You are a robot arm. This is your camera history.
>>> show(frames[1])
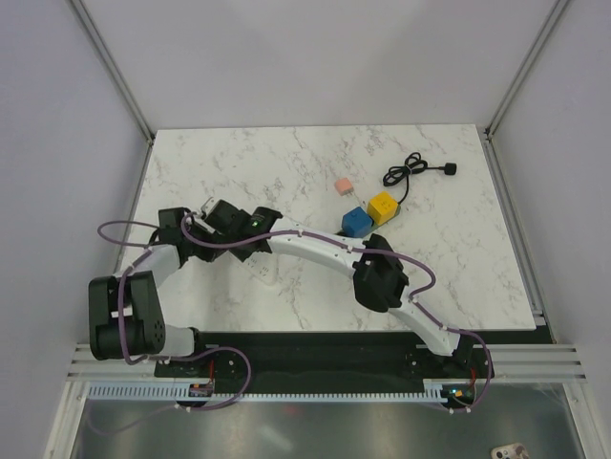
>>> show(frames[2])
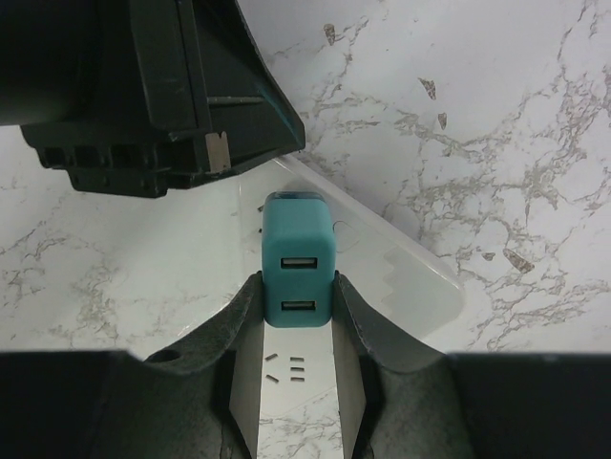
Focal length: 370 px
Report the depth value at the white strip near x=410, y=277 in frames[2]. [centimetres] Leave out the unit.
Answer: 21.8
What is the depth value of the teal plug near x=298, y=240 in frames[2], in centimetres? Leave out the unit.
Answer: 12.9
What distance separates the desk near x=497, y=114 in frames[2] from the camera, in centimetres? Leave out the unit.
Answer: 21.7
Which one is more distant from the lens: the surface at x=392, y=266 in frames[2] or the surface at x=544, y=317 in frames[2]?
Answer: surface at x=544, y=317 in frames[2]
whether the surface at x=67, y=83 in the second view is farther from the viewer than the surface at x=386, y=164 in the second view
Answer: No.
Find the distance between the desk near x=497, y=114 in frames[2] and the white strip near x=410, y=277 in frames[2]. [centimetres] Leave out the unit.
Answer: 10.7
